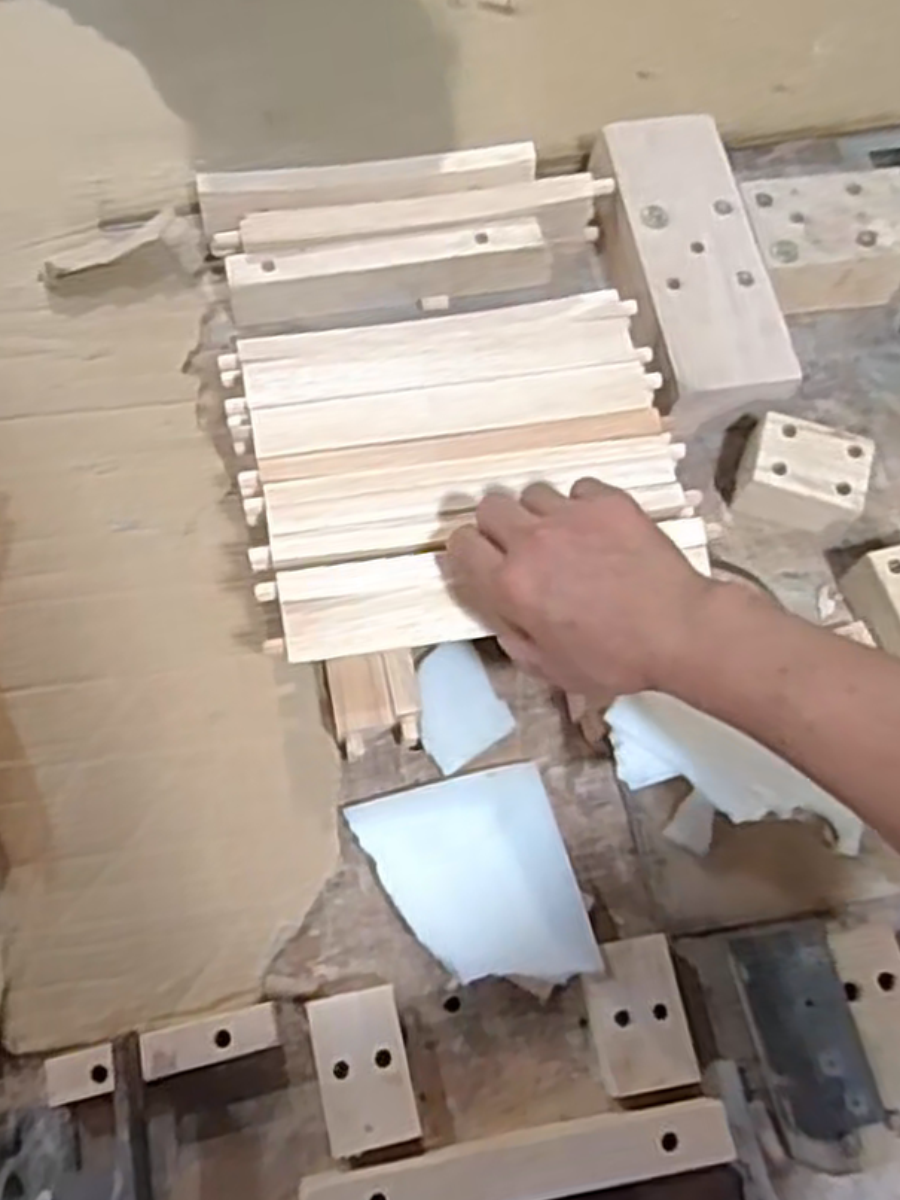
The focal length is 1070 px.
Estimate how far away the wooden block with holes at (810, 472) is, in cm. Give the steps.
Edges: (738, 463), (868, 495)
Actual size ≈ 9.0 cm
Size in the image = sqrt((868 - 738)^2 + (495 - 463)^2) = 134 px
Distance = focal length * actual size / size in the image = 1070 * 9.0 / 134 = 71.9 cm
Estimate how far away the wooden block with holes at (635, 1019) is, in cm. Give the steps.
Edges: (618, 940), (658, 1099)
Actual size ≈ 9.1 cm
Size in the image = sqrt((658 - 618)^2 + (1099 - 940)^2) = 164 px
Distance = focal length * actual size / size in the image = 1070 * 9.1 / 164 = 59.4 cm
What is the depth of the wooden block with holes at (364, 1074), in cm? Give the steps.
Edges: (347, 991), (380, 1159)
Actual size ≈ 9.4 cm
Size in the image = sqrt((380 - 347)^2 + (1159 - 991)^2) = 171 px
Distance = focal length * actual size / size in the image = 1070 * 9.4 / 171 = 58.8 cm
